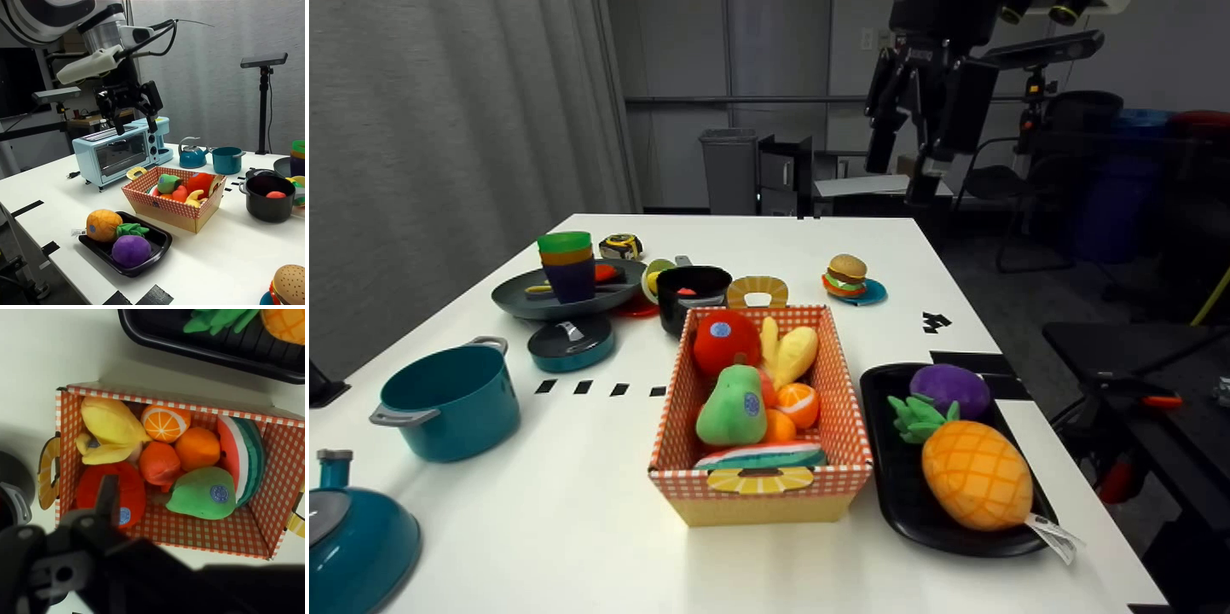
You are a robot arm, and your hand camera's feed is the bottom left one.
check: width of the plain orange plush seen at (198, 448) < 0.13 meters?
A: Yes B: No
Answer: A
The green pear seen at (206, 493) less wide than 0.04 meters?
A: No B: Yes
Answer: A
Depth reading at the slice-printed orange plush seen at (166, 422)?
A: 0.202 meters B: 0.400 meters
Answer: B
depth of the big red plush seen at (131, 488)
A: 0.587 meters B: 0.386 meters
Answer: B
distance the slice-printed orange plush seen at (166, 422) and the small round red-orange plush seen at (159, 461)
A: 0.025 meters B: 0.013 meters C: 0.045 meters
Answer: C
